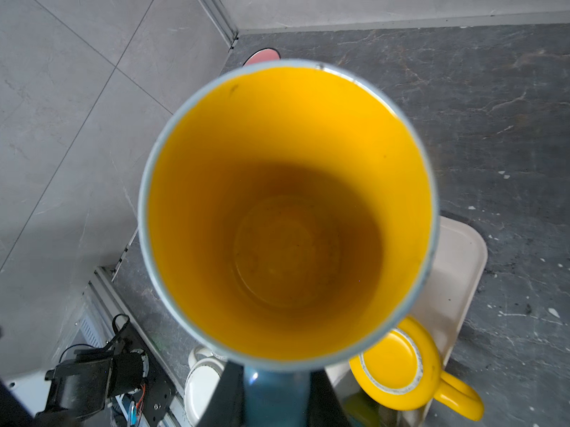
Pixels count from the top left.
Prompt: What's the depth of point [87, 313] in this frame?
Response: 58.9 centimeters

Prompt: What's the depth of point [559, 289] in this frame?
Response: 26.0 centimeters

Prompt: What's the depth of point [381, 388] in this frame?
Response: 21.6 centimeters

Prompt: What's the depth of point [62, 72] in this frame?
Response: 46.4 centimeters

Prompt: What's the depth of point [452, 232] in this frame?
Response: 30.8 centimeters

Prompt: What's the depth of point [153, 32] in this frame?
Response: 56.4 centimeters

